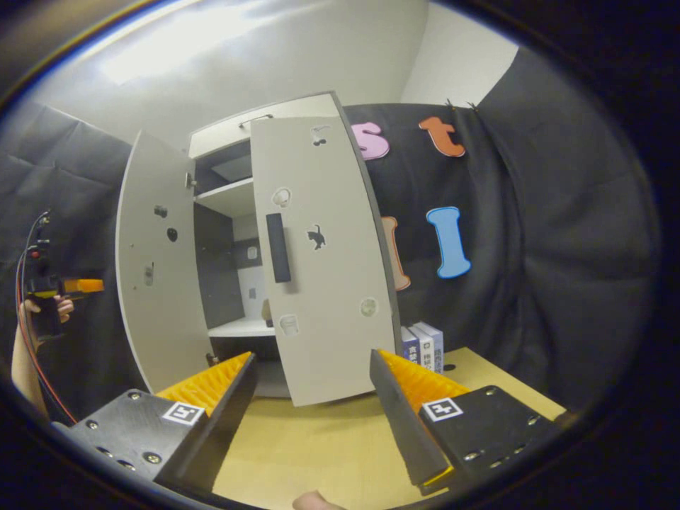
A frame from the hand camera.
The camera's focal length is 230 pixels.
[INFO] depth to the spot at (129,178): 0.303 meters
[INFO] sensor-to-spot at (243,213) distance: 0.811 meters
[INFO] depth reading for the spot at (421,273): 0.837 meters
